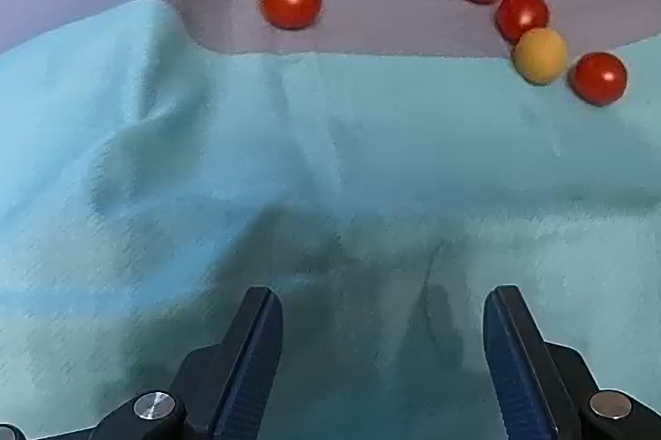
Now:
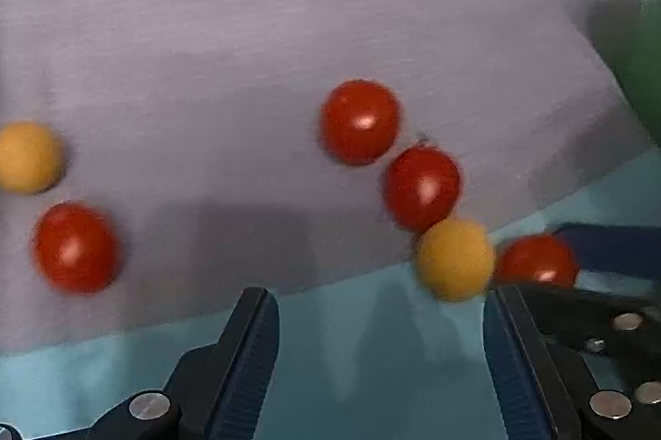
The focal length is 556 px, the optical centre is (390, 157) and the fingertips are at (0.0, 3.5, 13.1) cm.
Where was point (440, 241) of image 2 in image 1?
[533, 38]
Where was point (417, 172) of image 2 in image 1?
[519, 5]
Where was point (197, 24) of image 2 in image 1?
out of view
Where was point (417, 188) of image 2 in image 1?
[518, 14]
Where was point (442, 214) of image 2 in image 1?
[534, 28]
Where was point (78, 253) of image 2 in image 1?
out of view
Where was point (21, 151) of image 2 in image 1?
out of view
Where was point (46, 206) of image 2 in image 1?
out of view
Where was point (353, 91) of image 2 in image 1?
out of view
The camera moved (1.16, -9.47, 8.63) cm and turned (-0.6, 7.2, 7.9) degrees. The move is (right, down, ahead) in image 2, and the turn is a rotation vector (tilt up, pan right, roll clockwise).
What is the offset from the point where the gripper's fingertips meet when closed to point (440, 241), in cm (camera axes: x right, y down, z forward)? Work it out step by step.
Same point in image 1: (533, 38)
Lens distortion: small
Without the rotation = (533, 38) rotated by (0.6, -7.2, -7.9) degrees = (443, 21)
Shift in y = 21 - 241 = -220 px
Pixels from centre = 21 - 157 = -136 px
Depth = (focal length * move down - pixels from centre * move ahead) / shift = (556 * (-9.47) - (-136) * 8.63) / (-220) = (-5265.32 - (-1173.68)) / (-220) = -4091.64 / (-220) = 18.6 cm
Right of the camera = (x - centre x) * depth / focal length = (440 - 390) * 18.6 / 556 = 1.7 cm
Down from the camera = (y - centre y) * depth / focal length = (241 - 157) * 18.6 / 556 = 2.8 cm
Offset = (right, down, depth) - fingertips = (1.7, 2.8, 18.6) - (0.0, 3.5, 13.1) = (1.7, -0.7, 5.5) cm
Between the fingers? no
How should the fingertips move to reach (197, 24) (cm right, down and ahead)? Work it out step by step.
Same point in image 1: out of view, so can't triangulate
Estimated depth ≈ 22.4 cm
Right of the camera ≈ -8.3 cm
Down from the camera ≈ -5.7 cm
Offset = (right, down, depth) - fingertips = (-8.3, -5.7, 22.4) - (0.0, 3.5, 13.1) = (-8.3, -9.2, 9.3) cm
Between the fingers? no
